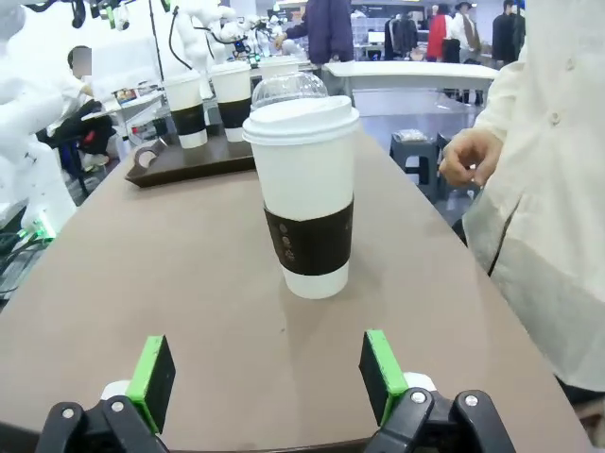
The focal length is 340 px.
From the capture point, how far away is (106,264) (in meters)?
0.39

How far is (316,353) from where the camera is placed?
0.26m

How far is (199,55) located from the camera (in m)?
2.11

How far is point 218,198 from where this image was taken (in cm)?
51.5

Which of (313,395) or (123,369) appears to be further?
(123,369)

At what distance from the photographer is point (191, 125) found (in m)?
0.70

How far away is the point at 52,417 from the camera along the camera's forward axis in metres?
0.07

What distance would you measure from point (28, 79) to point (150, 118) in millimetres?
2174

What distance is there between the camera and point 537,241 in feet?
0.94

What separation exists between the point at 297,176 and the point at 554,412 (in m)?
0.26

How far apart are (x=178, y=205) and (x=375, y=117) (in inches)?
152.19

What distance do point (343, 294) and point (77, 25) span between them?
63.5 centimetres

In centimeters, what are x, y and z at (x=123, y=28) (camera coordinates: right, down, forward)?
(-139.0, -159.4, 204.8)

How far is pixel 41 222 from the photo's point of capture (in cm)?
71.0

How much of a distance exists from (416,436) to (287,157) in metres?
0.19

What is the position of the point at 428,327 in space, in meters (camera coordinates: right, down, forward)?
(0.105, 0.078, 0.266)

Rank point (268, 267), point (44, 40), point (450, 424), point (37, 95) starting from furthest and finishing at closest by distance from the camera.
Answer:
point (44, 40) → point (37, 95) → point (268, 267) → point (450, 424)

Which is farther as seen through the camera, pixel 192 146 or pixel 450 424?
pixel 192 146

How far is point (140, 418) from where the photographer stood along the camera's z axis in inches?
2.96

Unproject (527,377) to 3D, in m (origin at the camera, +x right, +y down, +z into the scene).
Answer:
(0.172, 0.109, 0.206)

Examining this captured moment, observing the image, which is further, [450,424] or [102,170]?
[102,170]

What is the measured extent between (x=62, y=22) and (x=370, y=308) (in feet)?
11.40

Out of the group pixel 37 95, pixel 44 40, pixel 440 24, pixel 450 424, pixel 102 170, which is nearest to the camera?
pixel 450 424
